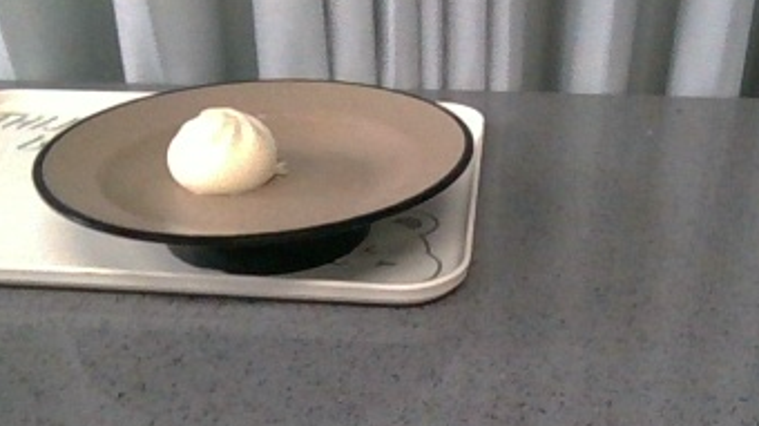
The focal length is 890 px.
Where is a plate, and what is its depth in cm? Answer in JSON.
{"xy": [364, 150], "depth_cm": 51.2}
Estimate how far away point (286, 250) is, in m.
0.447
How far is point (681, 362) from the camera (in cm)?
38.9
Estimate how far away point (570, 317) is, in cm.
42.2
